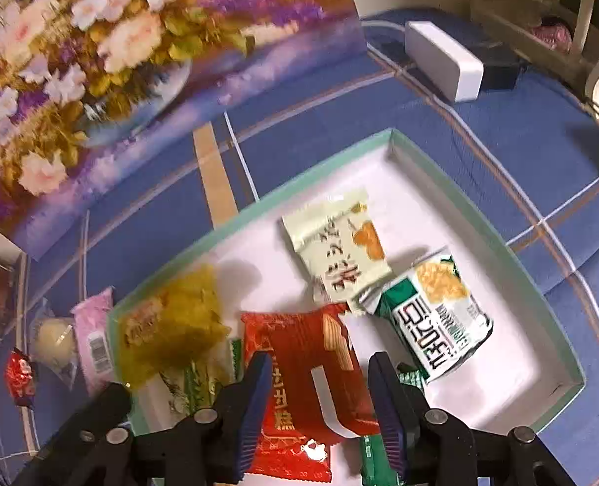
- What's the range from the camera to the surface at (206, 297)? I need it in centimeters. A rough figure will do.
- Approx. 21 cm.
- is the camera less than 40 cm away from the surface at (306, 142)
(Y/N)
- Y.
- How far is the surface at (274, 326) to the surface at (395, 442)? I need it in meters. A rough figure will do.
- Approx. 0.14 m.
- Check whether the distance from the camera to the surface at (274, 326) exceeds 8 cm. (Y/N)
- Y.
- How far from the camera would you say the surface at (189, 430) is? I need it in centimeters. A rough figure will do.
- Approx. 6 cm.
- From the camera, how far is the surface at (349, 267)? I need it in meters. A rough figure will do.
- Approx. 0.19 m.
